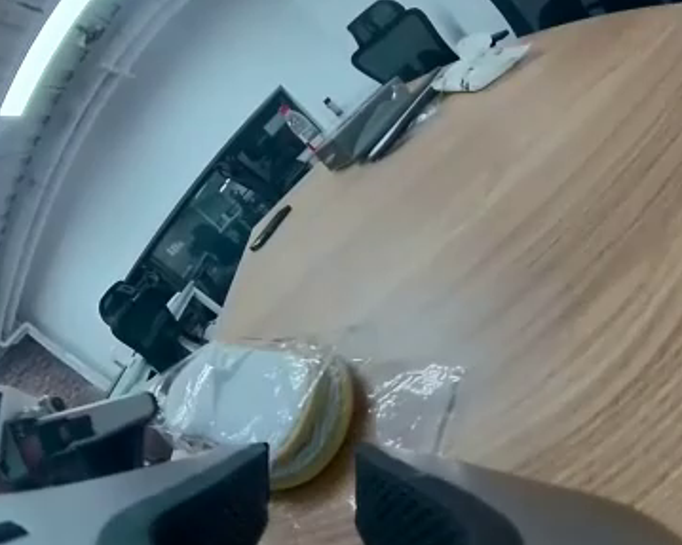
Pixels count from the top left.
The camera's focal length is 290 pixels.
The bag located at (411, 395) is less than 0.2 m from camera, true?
Yep

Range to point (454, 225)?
It's roughly 0.20 m from the lens.

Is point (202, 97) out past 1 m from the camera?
Yep

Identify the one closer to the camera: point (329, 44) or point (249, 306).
Point (249, 306) is the nearer one.

